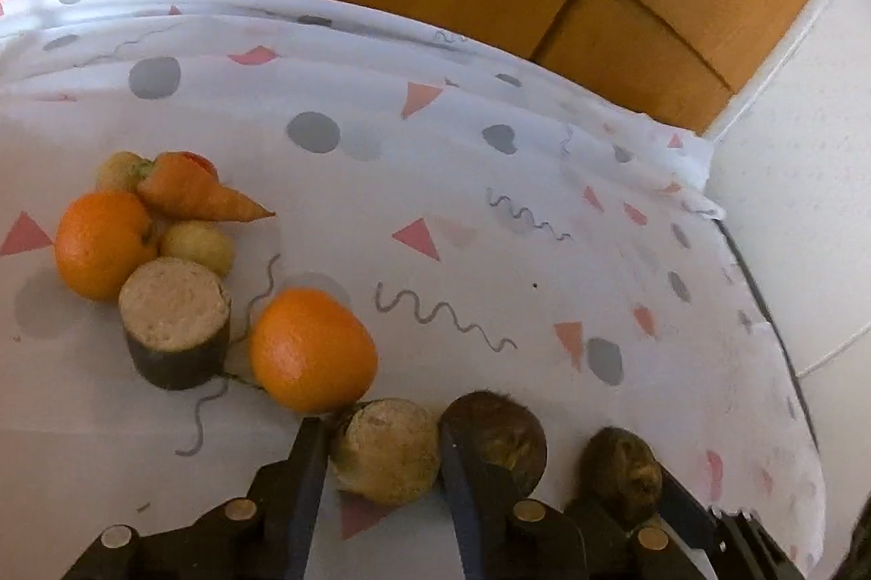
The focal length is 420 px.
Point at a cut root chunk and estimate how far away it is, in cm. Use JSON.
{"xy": [176, 325], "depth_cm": 10.9}
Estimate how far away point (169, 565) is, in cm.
6.3
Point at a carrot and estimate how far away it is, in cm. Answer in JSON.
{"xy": [195, 192], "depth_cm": 13.0}
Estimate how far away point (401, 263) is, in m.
0.186
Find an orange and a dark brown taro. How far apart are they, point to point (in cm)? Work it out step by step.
Orange: at (312, 349), depth: about 11.4 cm
Dark brown taro: at (499, 441), depth: about 13.0 cm
Gap across the image: about 6.6 cm
Depth gap = 13.0 - 11.4 = 1.6 cm
Distance = sqrt(gap across the image^2 + depth gap^2) = sqrt(6.6^2 + 1.6^2) = 6.8 cm
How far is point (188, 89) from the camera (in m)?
0.189
